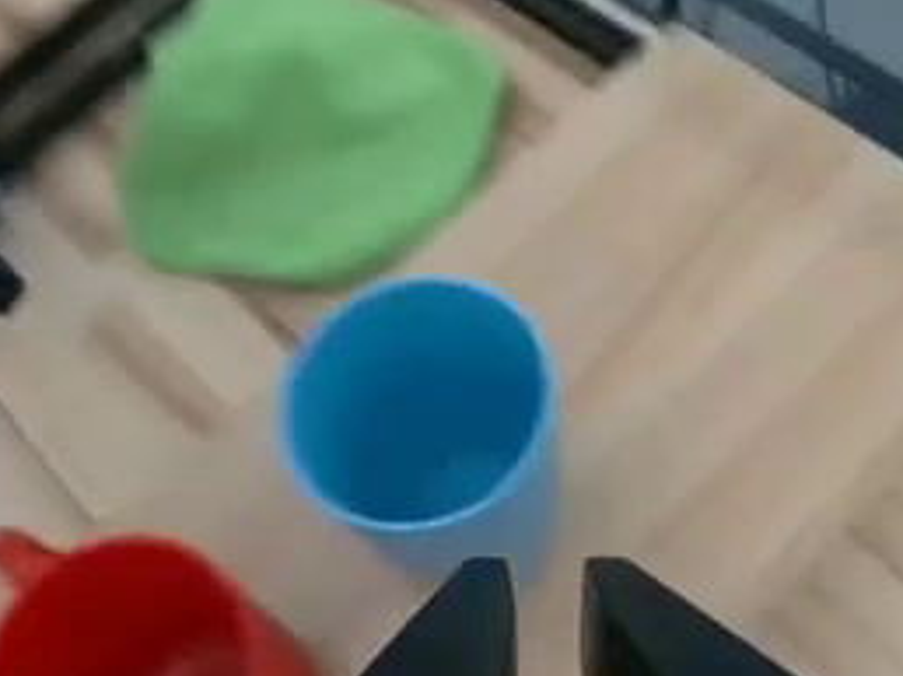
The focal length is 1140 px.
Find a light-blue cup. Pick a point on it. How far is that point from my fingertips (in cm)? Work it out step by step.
Where the fingertips would meet: at (563, 603), depth: about 10.9 cm
Light-blue cup: at (418, 387), depth: about 35.7 cm
Forward = object depth - fingertip depth = 35.7 - 10.9 = 24.8 cm
Right of the fingertips: about -2.1 cm
Down from the fingertips: about -2.5 cm
Total distance = sqrt(forward^2 + right^2 + down^2) = sqrt(24.8^2 + (-2.1)^2 + (-2.5)^2) = 25.0 cm
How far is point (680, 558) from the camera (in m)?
0.387
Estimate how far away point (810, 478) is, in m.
0.390
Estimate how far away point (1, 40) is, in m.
0.780
